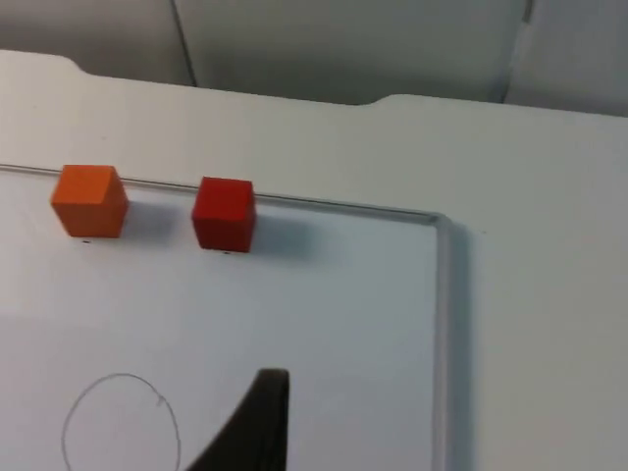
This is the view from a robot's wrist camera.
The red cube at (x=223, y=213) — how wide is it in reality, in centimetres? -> That'd be about 6.1 centimetres.
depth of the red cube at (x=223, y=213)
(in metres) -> Somewhere near 0.534 metres.
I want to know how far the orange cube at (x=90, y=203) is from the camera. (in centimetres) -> The orange cube at (x=90, y=203) sits about 54.5 centimetres away.
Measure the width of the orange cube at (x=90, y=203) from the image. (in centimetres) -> About 7.3 centimetres, judging by the image.
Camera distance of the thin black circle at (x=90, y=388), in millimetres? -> I'd say 500 millimetres.
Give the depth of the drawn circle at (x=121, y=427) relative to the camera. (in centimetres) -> Depth: 48.1 centimetres.
